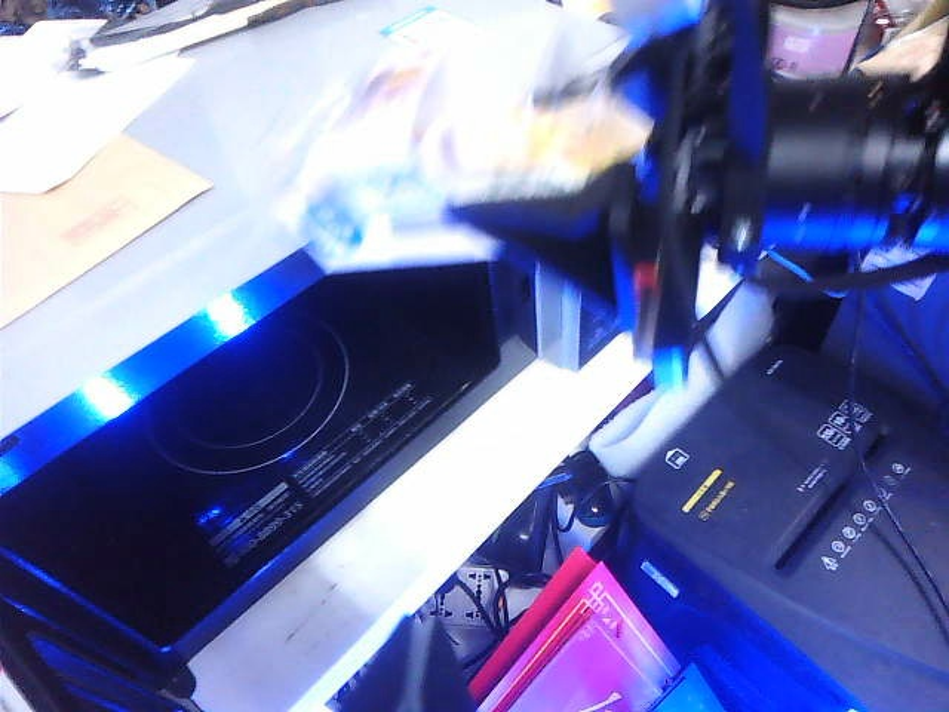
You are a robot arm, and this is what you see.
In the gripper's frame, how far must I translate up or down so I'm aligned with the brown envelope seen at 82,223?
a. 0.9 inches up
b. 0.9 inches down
b. 0.9 inches down
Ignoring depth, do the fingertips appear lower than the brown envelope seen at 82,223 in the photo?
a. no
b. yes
b. yes
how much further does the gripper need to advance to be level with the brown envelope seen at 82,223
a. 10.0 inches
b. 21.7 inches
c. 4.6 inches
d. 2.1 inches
a. 10.0 inches
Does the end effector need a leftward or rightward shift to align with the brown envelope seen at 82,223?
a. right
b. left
b. left
